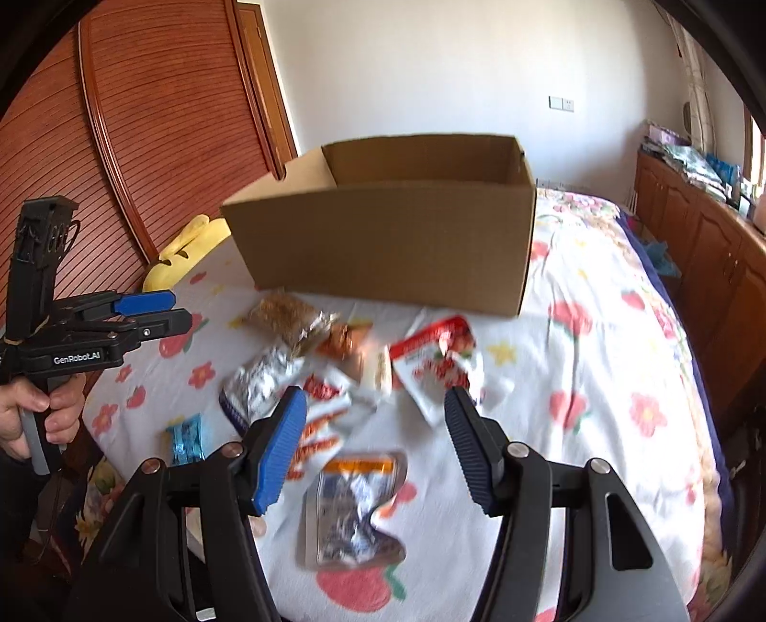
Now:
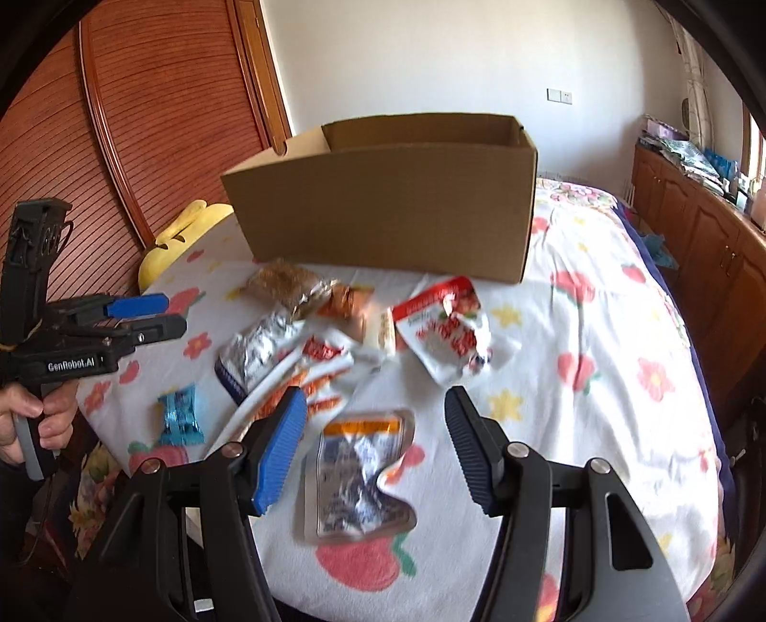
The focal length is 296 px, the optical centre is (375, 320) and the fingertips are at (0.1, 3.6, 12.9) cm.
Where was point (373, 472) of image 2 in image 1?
[367, 510]
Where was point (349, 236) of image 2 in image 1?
[348, 269]
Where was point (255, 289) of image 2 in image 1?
[257, 320]
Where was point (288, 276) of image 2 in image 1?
[288, 310]
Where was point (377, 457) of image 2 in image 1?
[372, 495]
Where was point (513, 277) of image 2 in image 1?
[510, 310]
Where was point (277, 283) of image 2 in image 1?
[278, 316]
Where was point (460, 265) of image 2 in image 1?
[458, 298]
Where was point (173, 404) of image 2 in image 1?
[180, 436]
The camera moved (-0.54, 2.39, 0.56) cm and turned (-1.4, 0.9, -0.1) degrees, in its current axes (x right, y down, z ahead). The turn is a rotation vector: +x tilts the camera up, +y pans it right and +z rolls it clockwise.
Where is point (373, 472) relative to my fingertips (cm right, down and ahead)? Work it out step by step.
In image 1: (367, 510)
Lens distortion: too large to triangulate
Depth ≈ 13.5 cm
Right of the camera ≈ -0.1 cm
Down from the camera ≈ 7.7 cm
From the fingertips = (right, down, depth) - fingertips = (-0.1, 7.7, 13.5) - (0.1, 3.6, 12.9) = (-0.2, 4.1, 0.6) cm
Would closing now pinch that exact spot? no
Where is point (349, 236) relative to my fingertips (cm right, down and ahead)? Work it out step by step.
In image 1: (348, 269)
Lens distortion: too large to triangulate
Depth ≈ 26.2 cm
Right of the camera ≈ -2.3 cm
Down from the camera ≈ -7.7 cm
From the fingertips = (right, down, depth) - fingertips = (-2.3, -7.7, 26.2) - (0.1, 3.6, 12.9) = (-2.4, -11.3, 13.3) cm
Would closing now pinch that exact spot? no
